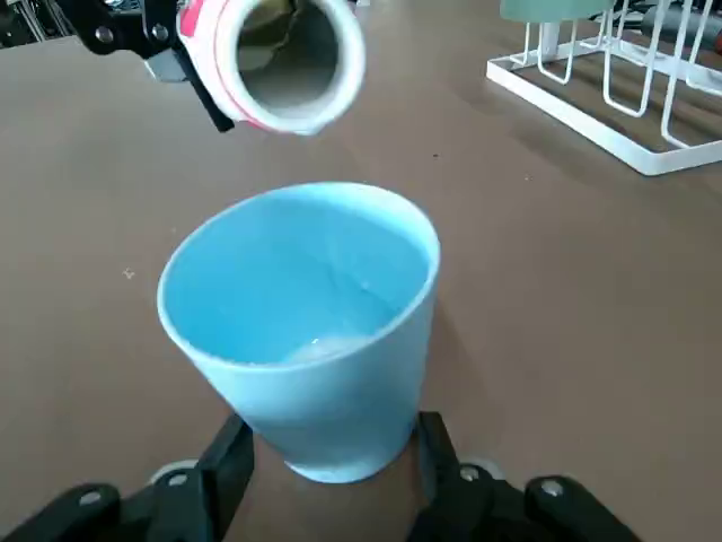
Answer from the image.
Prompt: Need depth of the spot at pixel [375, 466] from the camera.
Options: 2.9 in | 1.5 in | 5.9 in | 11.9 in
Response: 5.9 in

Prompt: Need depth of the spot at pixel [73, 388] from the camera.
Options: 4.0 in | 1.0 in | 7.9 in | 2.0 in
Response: 7.9 in

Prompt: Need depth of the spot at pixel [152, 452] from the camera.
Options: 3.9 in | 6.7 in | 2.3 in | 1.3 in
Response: 6.7 in

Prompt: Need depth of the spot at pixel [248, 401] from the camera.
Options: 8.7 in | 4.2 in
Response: 4.2 in

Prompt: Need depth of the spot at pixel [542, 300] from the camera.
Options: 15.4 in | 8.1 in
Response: 8.1 in

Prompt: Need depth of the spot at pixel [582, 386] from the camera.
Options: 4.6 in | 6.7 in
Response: 6.7 in

